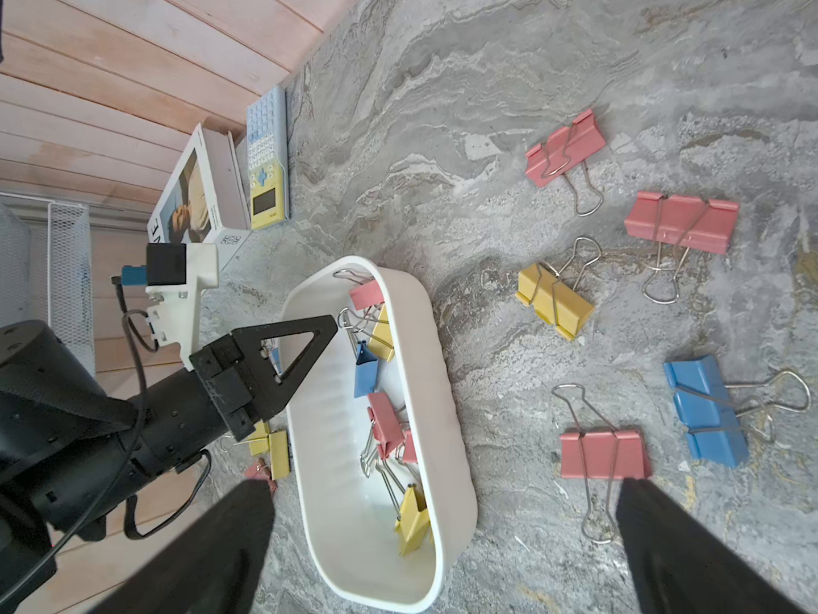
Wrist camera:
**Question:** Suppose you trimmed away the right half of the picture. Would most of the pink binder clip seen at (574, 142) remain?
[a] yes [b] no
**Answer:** b

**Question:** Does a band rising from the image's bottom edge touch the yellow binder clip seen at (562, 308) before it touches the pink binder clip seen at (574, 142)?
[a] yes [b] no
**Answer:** a

